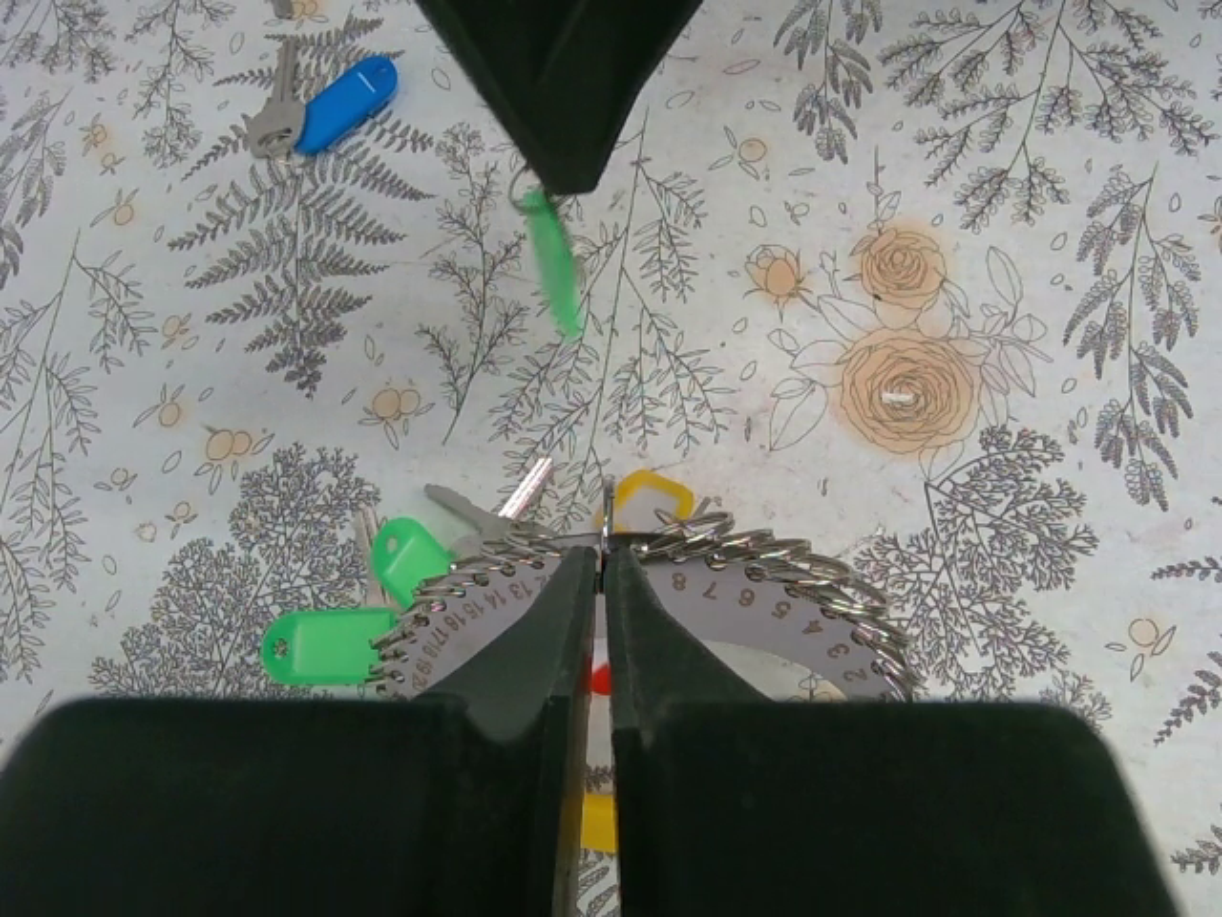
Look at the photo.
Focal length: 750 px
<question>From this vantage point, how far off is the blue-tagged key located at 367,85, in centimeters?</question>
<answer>27.4 centimeters.</answer>
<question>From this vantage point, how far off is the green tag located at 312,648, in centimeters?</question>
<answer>22.3 centimeters.</answer>
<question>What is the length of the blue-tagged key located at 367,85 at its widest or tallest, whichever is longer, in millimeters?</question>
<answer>43 millimeters.</answer>
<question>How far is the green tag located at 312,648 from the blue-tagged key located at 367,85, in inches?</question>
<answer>8.0 inches.</answer>
